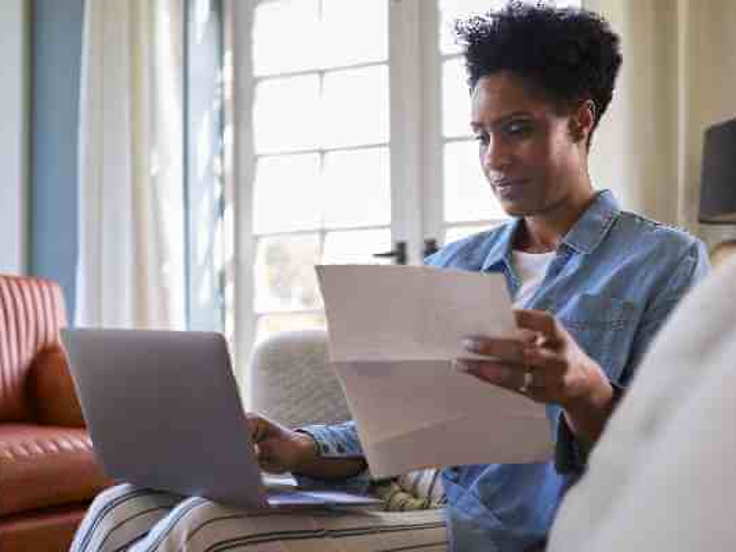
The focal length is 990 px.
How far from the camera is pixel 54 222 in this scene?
4015mm

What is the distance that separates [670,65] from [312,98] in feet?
4.49

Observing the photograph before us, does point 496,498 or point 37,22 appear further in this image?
point 37,22

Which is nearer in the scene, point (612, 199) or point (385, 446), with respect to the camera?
point (385, 446)

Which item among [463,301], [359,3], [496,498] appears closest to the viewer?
[463,301]

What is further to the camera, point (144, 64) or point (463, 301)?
point (144, 64)

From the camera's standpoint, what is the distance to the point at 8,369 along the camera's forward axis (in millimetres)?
3092

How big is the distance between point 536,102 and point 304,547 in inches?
25.2

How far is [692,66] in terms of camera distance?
279 centimetres

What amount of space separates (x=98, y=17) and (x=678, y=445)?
3893mm

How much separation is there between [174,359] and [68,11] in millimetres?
3355

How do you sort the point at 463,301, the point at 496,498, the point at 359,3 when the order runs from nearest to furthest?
the point at 463,301 → the point at 496,498 → the point at 359,3

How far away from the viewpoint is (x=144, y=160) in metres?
3.67

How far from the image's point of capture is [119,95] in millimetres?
3743

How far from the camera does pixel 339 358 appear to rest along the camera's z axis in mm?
849

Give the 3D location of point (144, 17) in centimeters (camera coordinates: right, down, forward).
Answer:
(-84, -97, 372)

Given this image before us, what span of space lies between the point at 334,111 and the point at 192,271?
0.81 meters

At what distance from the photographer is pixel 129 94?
3706 mm

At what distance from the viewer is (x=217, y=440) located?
1041 millimetres

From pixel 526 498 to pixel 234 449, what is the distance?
1.20 feet

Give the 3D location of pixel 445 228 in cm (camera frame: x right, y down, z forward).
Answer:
(27, -17, 344)

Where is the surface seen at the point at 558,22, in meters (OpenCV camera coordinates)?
(0.26, -0.35, 1.35)

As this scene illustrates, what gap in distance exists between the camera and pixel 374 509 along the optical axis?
1.18 metres
